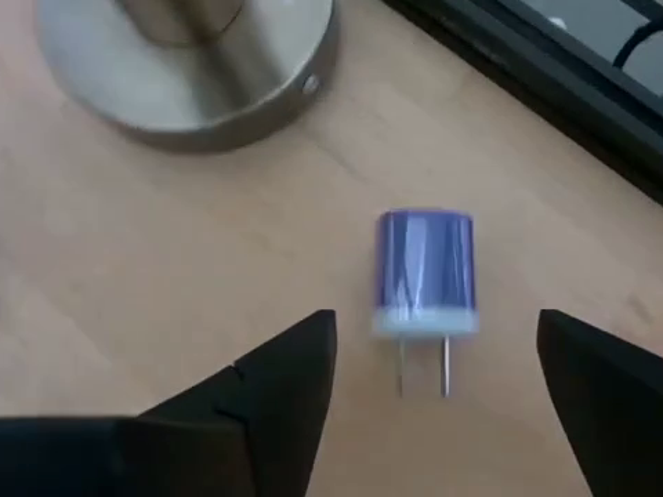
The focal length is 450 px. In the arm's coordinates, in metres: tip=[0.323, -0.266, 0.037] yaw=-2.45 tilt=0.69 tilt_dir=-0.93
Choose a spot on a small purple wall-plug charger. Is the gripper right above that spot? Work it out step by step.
Small purple wall-plug charger: at (427, 275)
Where the gripper would land: (431, 331)
Error right in the picture: about 0.000 m
Error up in the picture: about 0.016 m
Picture right, in the arm's axes = (cos(yaw), sin(yaw)) = (cos(-2.45), sin(-2.45)) = (-0.770, -0.638)
Picture up, in the arm's axes = (-sin(yaw), cos(yaw)) = (0.638, -0.770)
Move = error right * picture right + error up * picture up = 0.000 * (-0.770, -0.638) + 0.016 * (0.638, -0.770) = (0.010, -0.012) m
Goal = tip + move = (0.323, -0.266) + (0.010, -0.012) = (0.333, -0.278) m
Length of the move = sqrt(0.010^2 + (-0.012)^2) = 0.016 m
Lined up (within 0.02 m)? 0.016 < 0.02, so yes
